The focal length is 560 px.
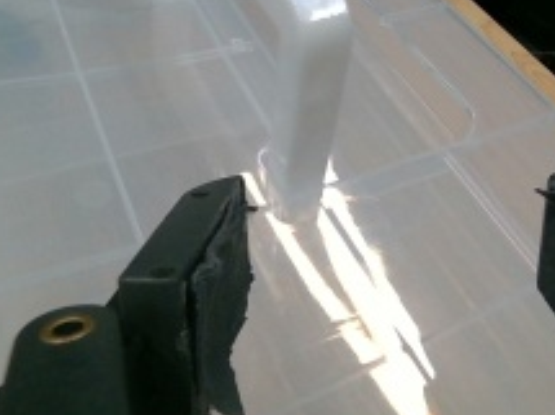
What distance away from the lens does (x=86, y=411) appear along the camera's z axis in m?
0.06

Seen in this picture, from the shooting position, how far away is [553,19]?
4.927 feet

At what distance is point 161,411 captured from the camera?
75mm

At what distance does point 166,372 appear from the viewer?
2.88 inches

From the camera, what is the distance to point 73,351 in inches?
2.59

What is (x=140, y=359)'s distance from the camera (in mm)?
73

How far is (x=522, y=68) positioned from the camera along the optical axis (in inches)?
19.15

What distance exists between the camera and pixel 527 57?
1.627ft
